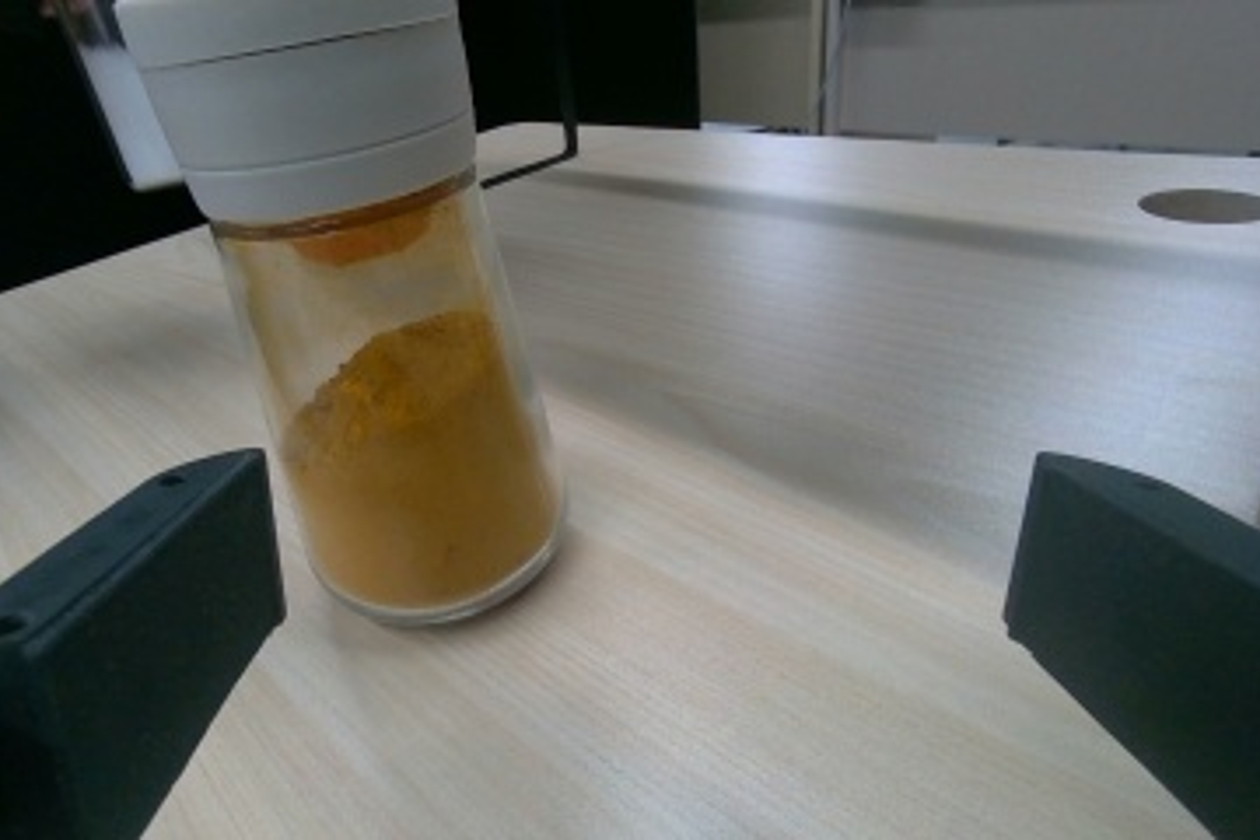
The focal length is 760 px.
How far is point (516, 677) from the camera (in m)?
0.188
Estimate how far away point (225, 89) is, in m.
0.134
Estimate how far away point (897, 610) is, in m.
0.190
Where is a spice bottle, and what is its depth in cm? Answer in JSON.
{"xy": [309, 92], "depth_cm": 13.6}
